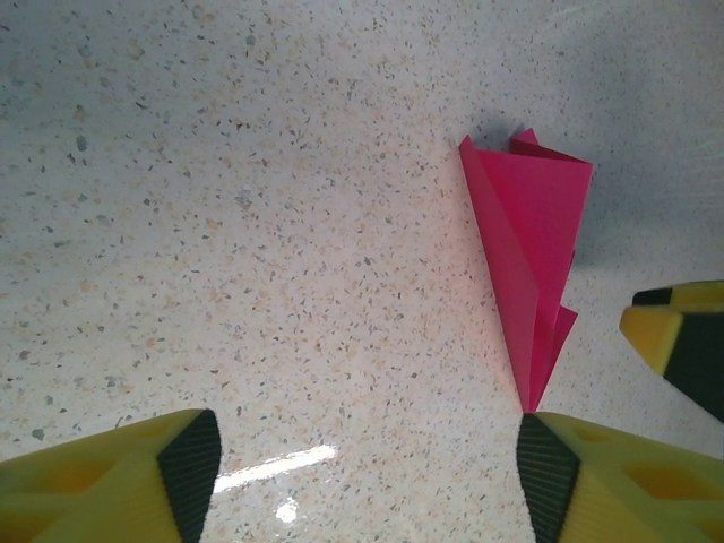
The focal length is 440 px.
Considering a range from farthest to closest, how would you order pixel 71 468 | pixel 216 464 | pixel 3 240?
pixel 3 240, pixel 216 464, pixel 71 468

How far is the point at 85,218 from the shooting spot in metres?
0.162

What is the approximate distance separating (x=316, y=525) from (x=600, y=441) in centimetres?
19.0

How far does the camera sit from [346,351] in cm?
23.0

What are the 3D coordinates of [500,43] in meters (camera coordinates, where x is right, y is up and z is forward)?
(0.094, 0.155, 0.297)

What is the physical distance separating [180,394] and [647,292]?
29.1cm

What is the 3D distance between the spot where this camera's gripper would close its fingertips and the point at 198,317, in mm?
118

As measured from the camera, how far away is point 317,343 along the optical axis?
0.220 metres

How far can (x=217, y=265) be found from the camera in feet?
0.626

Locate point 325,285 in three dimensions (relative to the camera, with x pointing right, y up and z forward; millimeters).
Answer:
(-18, -7, 222)

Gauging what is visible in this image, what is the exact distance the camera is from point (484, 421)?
0.295 m

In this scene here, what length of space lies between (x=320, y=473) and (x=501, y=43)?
0.959ft

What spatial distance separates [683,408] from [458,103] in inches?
18.07

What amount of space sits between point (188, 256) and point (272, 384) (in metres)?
0.070

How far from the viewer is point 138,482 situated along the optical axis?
0.063 metres

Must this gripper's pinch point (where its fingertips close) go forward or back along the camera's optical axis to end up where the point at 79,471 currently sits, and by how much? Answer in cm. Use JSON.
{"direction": "back", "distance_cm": 2.3}

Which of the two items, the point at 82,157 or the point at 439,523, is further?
the point at 439,523

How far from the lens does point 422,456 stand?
0.862 feet

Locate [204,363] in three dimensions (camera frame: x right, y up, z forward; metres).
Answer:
(-0.068, -0.040, 0.188)

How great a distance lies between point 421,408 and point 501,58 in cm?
23.7

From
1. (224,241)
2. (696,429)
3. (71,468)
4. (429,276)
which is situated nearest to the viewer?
(71,468)

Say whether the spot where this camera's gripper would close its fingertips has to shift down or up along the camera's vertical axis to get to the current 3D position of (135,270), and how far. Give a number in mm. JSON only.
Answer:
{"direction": "up", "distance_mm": 34}

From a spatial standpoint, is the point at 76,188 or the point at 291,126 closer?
the point at 76,188

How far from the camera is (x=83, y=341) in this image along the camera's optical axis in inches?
6.40

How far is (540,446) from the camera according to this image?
8.3 cm

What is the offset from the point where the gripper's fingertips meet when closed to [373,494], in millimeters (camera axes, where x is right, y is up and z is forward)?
(5, -90, 149)

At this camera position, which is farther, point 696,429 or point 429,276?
point 696,429
